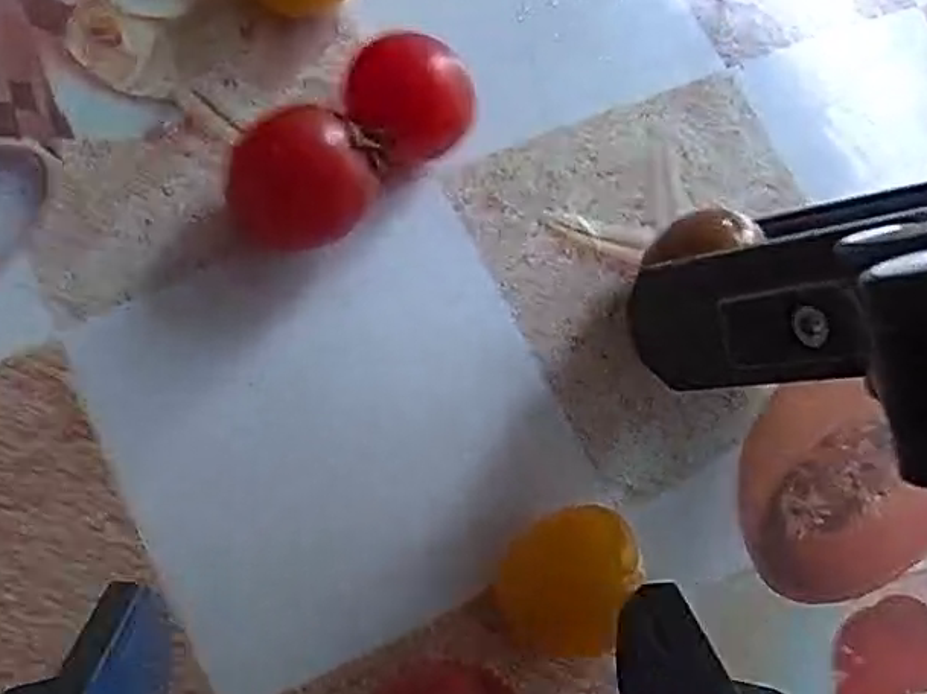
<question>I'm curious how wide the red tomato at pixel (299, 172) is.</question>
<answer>2.1 centimeters</answer>
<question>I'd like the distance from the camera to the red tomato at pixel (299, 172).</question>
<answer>13.0 centimeters</answer>
